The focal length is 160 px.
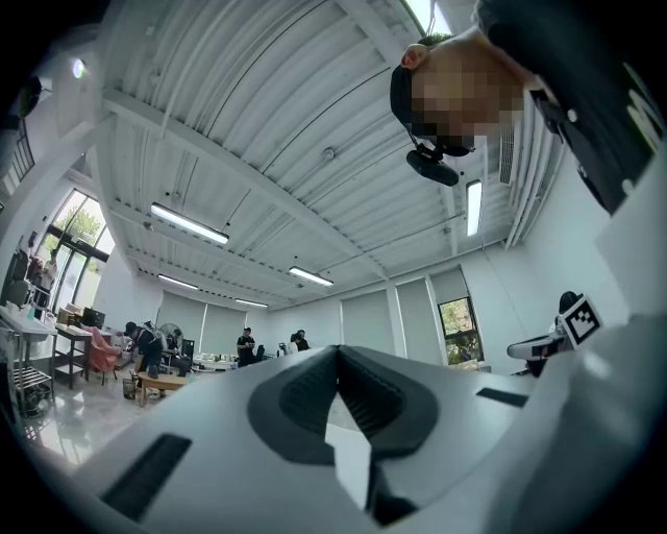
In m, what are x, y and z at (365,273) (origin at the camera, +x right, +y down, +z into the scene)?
(0.805, 0.152, 3.970)

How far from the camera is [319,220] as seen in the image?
6.942ft

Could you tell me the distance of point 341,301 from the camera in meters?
4.68

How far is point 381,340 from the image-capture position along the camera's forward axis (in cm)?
361.5

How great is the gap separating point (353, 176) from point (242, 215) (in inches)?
63.36

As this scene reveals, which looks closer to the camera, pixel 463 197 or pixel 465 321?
pixel 463 197

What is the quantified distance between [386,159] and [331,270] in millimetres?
2671

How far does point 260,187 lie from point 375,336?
3.92m

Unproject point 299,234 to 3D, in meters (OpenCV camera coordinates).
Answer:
(-0.556, -0.549, 2.492)

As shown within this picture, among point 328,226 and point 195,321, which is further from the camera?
point 195,321

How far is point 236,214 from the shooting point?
1976 mm

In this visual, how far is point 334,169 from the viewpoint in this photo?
154.2cm

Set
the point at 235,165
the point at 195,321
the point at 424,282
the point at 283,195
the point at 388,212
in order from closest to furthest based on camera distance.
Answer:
the point at 235,165 → the point at 283,195 → the point at 388,212 → the point at 424,282 → the point at 195,321

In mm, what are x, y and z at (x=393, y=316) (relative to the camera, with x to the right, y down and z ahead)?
(1448, 1186, 3597)

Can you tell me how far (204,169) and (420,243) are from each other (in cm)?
355.2

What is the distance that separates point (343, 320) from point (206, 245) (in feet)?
12.66

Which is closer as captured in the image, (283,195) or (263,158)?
(263,158)

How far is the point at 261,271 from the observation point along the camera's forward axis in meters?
3.33

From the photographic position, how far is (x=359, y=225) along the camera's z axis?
2387 mm

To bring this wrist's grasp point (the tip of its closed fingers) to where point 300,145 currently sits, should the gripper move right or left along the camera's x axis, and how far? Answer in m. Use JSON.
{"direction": "left", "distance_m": 0.329}

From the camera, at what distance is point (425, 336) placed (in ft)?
9.98

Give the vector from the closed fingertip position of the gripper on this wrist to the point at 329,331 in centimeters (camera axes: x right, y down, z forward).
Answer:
(-12.6, 183.4, 437.8)

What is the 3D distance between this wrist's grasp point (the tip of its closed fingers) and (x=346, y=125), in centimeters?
168.6

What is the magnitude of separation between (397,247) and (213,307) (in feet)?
20.33

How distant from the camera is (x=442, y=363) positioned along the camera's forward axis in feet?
8.58

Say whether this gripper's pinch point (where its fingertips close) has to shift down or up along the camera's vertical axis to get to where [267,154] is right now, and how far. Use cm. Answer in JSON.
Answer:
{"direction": "up", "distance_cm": 120.7}

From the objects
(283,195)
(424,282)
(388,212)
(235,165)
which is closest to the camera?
(235,165)
